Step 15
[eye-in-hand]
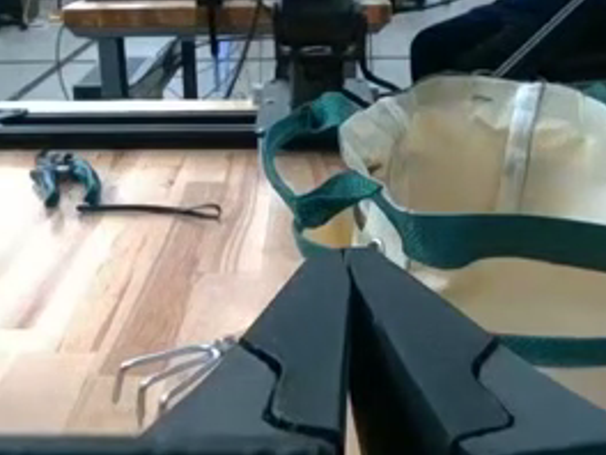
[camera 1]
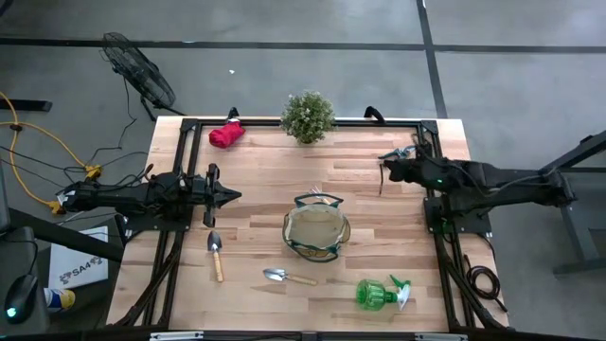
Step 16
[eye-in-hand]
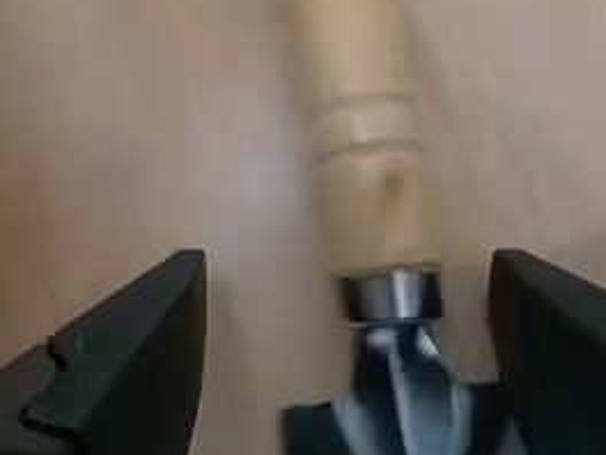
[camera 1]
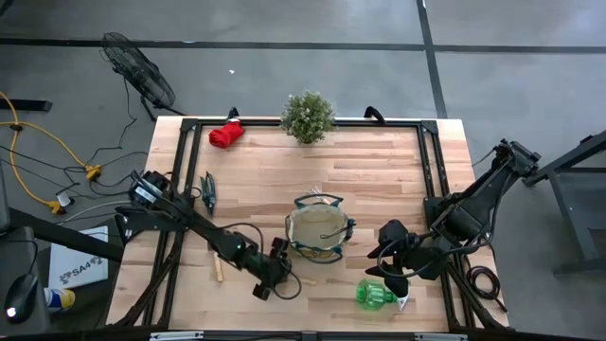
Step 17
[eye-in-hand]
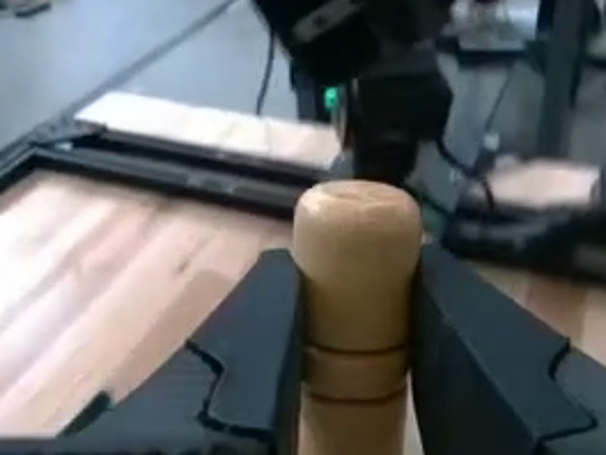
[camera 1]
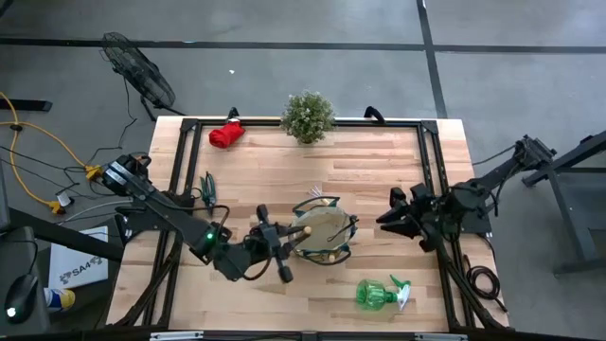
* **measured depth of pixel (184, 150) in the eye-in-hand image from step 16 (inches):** 4.7
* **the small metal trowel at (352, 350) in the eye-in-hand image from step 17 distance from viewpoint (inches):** 3.9
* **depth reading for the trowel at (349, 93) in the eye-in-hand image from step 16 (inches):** 4.2
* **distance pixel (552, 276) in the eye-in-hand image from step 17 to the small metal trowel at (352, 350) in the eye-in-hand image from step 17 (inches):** 21.4
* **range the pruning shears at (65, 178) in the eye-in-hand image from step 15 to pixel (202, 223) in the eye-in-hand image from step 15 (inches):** 6.9
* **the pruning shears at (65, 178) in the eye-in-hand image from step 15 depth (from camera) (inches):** 28.0
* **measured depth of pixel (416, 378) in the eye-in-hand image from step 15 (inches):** 2.8
